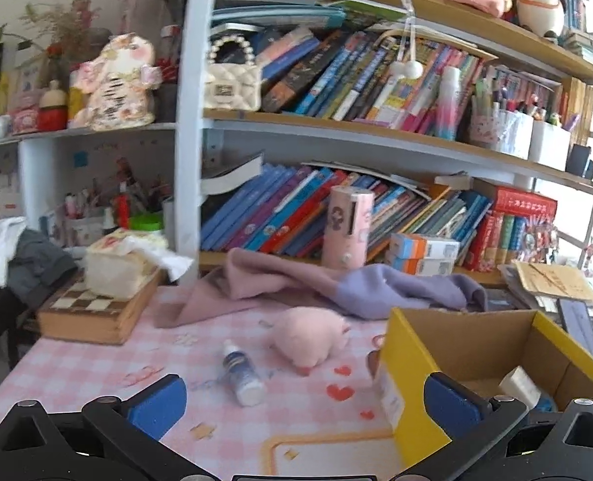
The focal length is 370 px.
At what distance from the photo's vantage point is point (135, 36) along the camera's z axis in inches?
21.51

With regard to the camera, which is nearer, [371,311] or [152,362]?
[152,362]

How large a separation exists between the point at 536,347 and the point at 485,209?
420 millimetres

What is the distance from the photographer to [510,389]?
0.358m

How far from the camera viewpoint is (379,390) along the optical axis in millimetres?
418

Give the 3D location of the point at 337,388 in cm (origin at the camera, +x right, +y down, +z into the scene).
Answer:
(5.2, 18.7, 43.7)

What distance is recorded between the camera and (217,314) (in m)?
0.579

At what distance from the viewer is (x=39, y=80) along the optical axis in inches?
28.06

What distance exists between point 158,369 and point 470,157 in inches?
29.86

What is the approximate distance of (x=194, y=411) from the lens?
37.2cm

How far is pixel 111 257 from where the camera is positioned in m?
0.486

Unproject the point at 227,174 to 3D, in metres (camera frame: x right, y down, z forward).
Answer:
(-0.129, -0.127, 0.681)

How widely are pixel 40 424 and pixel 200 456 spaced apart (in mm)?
300

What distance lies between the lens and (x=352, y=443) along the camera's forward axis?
345 millimetres

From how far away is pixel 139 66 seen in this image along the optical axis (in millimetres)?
570

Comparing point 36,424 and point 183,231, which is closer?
point 36,424

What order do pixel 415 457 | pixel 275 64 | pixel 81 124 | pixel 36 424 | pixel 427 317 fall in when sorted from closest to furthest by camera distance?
pixel 36 424 → pixel 415 457 → pixel 427 317 → pixel 81 124 → pixel 275 64

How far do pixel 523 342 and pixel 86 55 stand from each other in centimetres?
101.3

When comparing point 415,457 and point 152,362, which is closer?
point 415,457

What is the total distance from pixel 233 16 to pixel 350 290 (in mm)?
530

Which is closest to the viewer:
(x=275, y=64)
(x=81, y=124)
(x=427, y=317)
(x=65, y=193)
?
(x=427, y=317)

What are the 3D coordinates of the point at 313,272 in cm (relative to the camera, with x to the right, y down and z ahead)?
(2.8, 5.3, 61.5)

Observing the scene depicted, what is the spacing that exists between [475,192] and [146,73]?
2.493 feet
